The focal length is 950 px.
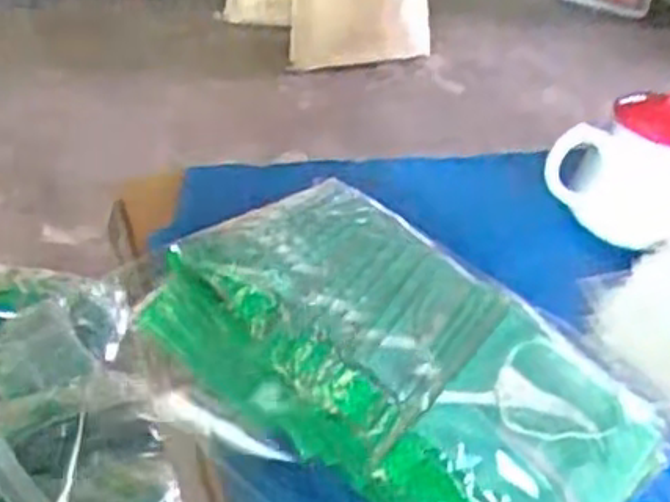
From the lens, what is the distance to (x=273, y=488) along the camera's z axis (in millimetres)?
469

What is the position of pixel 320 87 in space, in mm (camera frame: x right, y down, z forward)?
(-36, -377, 2211)

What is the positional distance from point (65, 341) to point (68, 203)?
0.402 m

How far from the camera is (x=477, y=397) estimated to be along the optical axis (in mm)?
479

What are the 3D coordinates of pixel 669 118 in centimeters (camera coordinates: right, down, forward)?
(22.1, -8.8, 66.7)

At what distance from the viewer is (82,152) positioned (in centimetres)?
177.8

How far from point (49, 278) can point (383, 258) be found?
42.81 inches

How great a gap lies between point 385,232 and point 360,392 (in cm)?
11.6

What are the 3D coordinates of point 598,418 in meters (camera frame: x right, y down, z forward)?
(0.132, 0.085, 0.497)

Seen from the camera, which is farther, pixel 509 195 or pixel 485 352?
pixel 509 195

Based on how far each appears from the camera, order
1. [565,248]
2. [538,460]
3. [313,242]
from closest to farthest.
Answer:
[538,460] < [313,242] < [565,248]

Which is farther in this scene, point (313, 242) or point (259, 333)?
point (313, 242)

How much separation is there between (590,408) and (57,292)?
1.152 meters

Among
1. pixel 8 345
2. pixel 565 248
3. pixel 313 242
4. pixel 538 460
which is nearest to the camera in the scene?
pixel 538 460

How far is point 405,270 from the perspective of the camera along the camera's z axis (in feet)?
1.771

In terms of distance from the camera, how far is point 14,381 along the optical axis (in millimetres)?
1382

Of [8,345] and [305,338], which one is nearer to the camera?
[305,338]

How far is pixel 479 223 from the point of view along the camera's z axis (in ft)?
2.440

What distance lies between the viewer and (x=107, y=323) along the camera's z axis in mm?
1510

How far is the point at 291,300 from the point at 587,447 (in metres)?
0.165

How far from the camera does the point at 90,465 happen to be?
1227mm

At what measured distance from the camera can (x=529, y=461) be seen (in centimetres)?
46.9

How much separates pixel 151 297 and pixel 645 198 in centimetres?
35.8
